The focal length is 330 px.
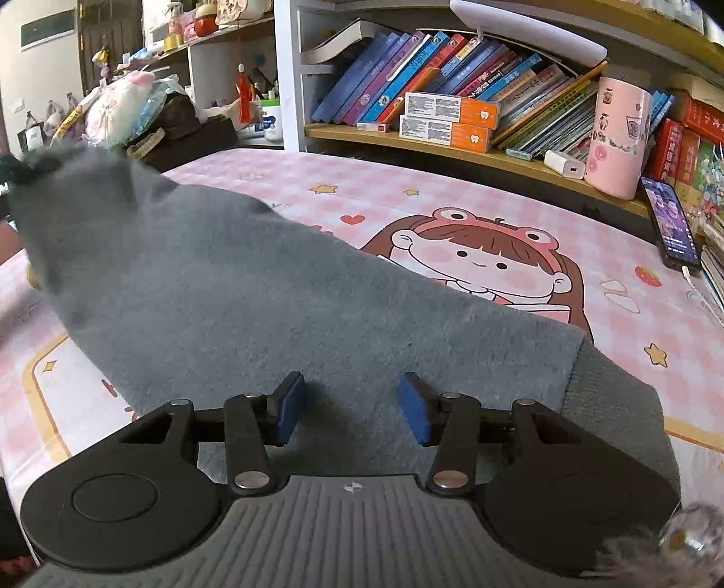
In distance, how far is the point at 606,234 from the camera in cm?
32.9

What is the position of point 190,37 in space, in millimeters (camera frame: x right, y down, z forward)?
(-427, -707, 620)

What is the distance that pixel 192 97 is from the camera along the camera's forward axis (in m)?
0.737

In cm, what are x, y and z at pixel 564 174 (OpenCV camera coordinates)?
(29.8, -17.6, 37.6)

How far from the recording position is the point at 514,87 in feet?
1.308

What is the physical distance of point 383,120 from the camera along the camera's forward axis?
53.3cm

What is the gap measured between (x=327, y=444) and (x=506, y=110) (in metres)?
0.533

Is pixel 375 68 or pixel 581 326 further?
pixel 375 68

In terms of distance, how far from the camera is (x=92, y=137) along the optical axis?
0.501 meters

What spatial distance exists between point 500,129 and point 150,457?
570 mm

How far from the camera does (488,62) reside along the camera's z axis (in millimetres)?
394

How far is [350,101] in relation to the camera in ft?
1.845

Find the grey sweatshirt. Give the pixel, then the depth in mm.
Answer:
(235, 290), 170 mm

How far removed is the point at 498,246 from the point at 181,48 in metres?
0.959

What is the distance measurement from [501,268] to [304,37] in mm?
578

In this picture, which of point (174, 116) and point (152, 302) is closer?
point (152, 302)

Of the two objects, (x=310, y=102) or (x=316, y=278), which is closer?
(x=316, y=278)

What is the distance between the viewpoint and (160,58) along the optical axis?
0.705 meters
